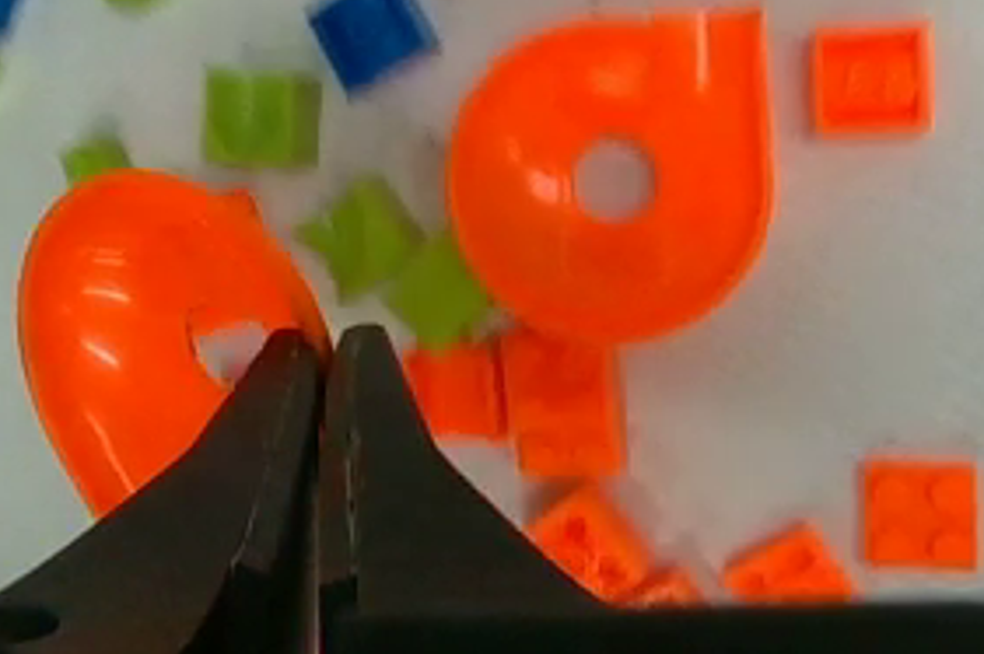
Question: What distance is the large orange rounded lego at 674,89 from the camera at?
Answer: 20.0 centimeters

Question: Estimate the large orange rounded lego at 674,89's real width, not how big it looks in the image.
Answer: 4.7 centimeters

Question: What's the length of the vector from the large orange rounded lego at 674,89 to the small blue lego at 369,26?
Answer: 5.1 centimeters

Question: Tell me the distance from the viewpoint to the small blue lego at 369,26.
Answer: 22.3 centimeters

